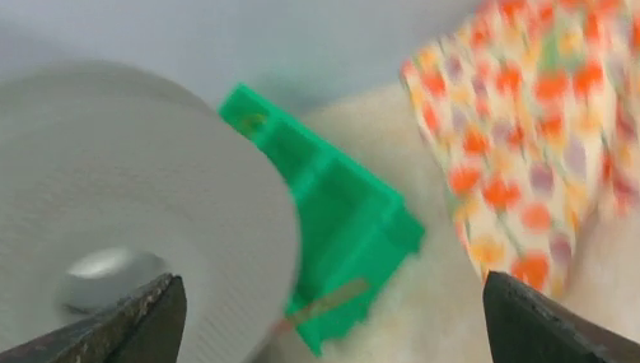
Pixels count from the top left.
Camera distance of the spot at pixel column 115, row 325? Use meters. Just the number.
0.104
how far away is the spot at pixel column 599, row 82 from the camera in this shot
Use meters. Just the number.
0.471
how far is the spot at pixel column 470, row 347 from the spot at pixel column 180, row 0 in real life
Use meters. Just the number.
0.521
